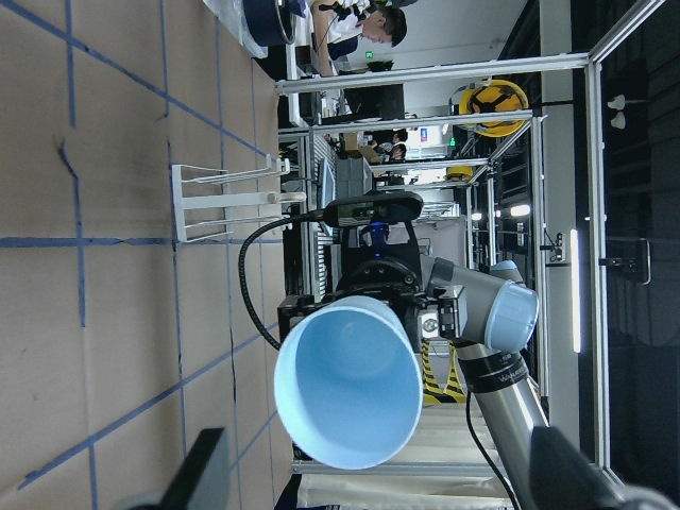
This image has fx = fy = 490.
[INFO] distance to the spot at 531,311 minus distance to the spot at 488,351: -4.5 inches
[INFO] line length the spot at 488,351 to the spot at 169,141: 23.5 inches
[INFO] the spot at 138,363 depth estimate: 27.6 inches
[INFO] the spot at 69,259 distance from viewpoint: 22.2 inches
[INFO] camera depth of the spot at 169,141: 32.1 inches
